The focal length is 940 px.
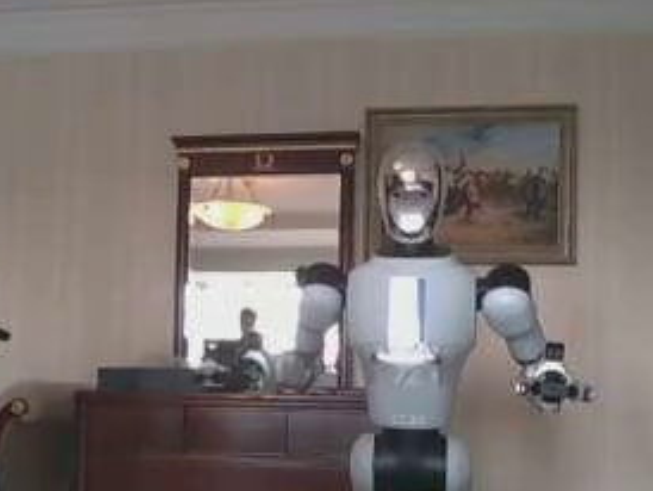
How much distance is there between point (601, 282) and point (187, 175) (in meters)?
1.656

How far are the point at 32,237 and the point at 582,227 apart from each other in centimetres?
219.6

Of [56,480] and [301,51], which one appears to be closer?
[56,480]

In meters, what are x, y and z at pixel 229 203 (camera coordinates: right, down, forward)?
(-0.380, -0.157, 3.725)

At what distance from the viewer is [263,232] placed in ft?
12.111

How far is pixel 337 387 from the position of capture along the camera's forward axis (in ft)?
11.277

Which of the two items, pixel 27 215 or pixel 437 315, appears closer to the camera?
pixel 437 315

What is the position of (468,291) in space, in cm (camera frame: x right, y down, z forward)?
(30.5, 10.4, 202.6)

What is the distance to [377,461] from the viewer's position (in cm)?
205.3

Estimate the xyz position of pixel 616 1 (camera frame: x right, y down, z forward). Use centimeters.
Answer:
(109.8, -91.7, 370.0)

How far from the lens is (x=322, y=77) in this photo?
380.5cm

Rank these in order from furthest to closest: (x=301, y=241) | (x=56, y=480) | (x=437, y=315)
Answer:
(x=301, y=241) → (x=56, y=480) → (x=437, y=315)

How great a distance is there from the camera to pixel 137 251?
12.401 feet

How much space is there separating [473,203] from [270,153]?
0.809 metres

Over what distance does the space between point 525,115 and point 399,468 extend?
198.8 cm

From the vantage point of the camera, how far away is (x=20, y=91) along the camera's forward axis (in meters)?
3.963

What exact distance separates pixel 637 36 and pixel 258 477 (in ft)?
7.146

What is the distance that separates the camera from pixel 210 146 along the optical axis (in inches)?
147.58

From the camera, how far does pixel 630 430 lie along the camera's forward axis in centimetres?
344.5

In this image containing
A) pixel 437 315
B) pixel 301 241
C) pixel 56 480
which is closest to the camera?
pixel 437 315

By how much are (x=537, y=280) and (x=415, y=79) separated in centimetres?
91.2

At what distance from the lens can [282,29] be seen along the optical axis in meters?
3.858
